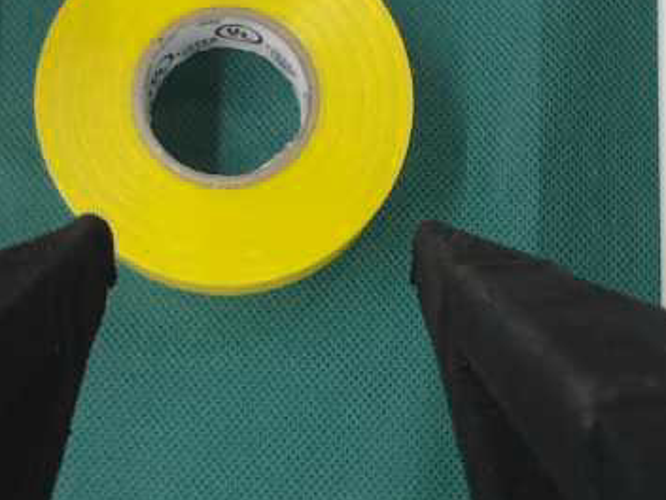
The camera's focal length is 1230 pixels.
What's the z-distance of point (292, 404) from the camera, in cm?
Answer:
24.8 cm
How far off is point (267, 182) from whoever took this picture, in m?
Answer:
0.237 m
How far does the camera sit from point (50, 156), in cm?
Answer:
23.4 cm
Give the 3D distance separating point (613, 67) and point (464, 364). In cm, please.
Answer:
14.6 cm
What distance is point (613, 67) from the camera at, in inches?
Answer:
10.4 in
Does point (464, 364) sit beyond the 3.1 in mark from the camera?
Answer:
yep
